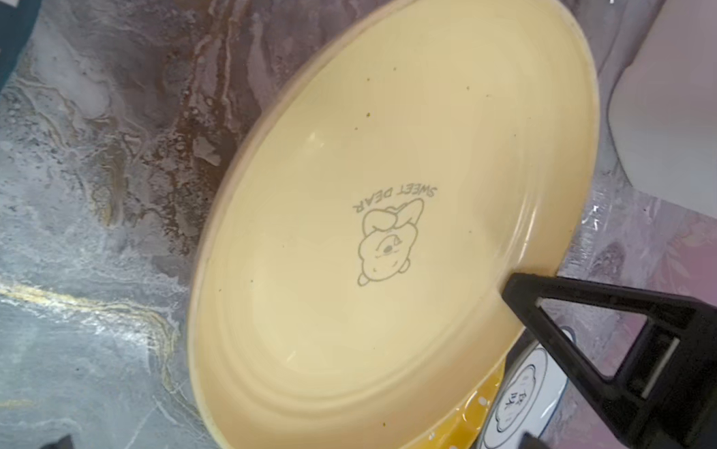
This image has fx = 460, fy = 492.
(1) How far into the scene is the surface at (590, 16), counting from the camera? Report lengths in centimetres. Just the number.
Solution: 37.7
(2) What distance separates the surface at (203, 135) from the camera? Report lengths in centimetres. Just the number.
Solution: 18.8
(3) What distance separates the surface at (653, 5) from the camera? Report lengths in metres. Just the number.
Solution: 0.450
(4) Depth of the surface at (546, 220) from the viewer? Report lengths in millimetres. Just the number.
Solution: 246
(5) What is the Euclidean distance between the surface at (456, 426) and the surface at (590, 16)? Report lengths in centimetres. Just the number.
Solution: 33.9
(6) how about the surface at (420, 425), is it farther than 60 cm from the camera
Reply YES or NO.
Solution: NO.
